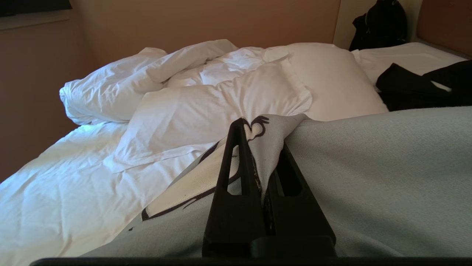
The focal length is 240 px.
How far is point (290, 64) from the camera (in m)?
1.025
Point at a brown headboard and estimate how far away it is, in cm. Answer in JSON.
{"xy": [444, 19], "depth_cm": 125.6}
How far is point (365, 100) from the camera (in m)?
0.792
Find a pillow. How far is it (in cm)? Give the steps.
Location: (184, 116)
Endpoints: (123, 135), (306, 89)
Size in the image = sqrt((306 - 123)**2 + (135 - 89)**2) = 189 px
True size ~ 73.8 cm
Depth = focal length * true size / size in the image = 240 * 73.8 / 189 = 93.7 cm
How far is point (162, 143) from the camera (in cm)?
91.6
